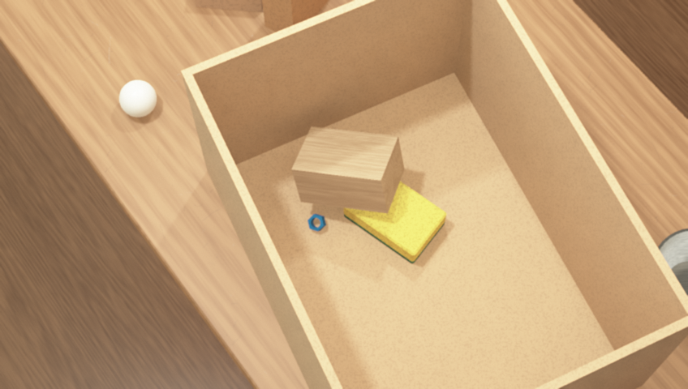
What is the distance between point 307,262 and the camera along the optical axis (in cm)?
124.7

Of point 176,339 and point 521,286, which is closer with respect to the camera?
point 521,286

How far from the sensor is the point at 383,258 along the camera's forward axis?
4.096 ft

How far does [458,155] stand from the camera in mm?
1295

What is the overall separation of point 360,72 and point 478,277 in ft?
0.80

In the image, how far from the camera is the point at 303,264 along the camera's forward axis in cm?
124.6

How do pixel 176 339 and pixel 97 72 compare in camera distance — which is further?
pixel 176 339

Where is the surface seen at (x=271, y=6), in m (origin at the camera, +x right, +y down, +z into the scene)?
(-0.079, -0.204, 1.309)

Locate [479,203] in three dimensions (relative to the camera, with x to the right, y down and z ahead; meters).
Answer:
(0.143, 0.009, 1.273)

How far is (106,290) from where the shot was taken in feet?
6.94

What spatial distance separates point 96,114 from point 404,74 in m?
0.34

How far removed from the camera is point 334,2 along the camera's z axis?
4.506ft

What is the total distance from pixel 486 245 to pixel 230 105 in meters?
0.30

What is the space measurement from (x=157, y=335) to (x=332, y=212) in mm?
898

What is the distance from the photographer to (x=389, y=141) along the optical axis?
1.21 metres

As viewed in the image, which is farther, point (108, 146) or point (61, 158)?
point (61, 158)

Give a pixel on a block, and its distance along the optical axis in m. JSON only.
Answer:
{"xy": [349, 169], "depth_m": 1.194}

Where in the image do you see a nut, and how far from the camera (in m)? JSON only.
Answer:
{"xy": [311, 223], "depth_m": 1.257}

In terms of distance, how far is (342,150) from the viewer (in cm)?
121.4
